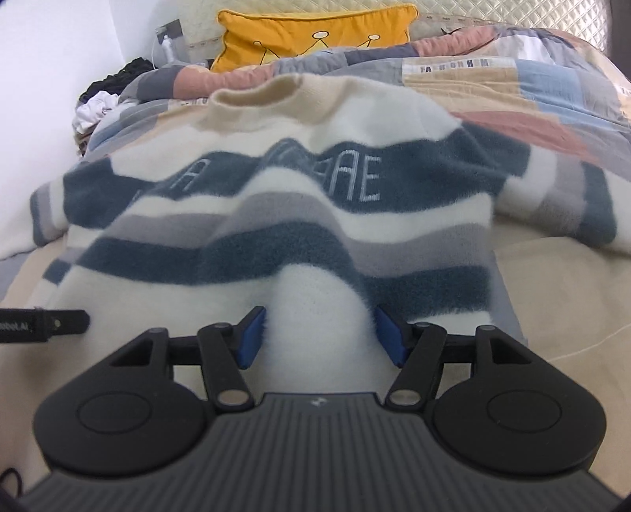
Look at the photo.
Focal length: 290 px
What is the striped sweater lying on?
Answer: The striped sweater is lying on a bed.
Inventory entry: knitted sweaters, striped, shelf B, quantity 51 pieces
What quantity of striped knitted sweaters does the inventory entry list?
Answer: 51 pieces
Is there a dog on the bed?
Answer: No, there is no dog on the bed.
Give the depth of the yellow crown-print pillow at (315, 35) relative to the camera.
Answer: 27.1 inches
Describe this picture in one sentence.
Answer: A black gripper with blue-tipped fingers is in front of a fuzzy striped sweater laid out on a bed, with a patchwork quilt and a yellow pillow behind it.
